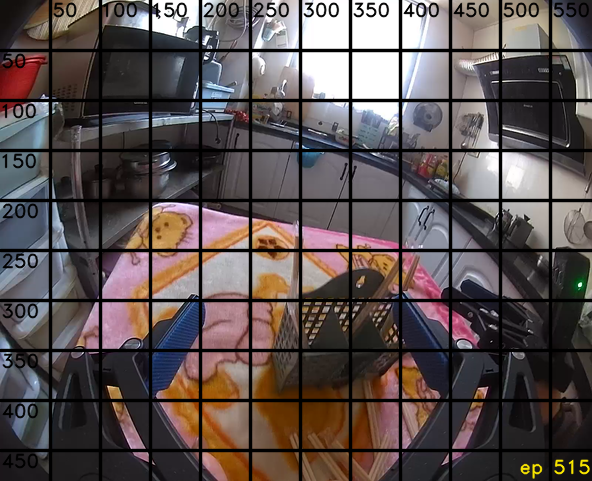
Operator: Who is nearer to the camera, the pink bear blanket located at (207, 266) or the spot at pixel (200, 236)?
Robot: pink bear blanket located at (207, 266)
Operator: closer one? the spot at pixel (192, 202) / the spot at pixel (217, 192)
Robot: spot at pixel (192, 202)
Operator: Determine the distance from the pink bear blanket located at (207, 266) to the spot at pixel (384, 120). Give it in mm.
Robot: 1978
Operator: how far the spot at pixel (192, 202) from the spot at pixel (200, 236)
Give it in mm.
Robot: 800
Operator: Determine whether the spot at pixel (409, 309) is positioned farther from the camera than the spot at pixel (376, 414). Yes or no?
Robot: No
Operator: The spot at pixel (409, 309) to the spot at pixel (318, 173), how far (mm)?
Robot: 1472
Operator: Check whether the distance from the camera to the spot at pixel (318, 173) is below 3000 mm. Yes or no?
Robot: Yes
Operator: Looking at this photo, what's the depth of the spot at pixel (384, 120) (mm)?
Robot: 1750
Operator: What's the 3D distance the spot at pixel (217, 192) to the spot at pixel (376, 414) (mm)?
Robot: 1592
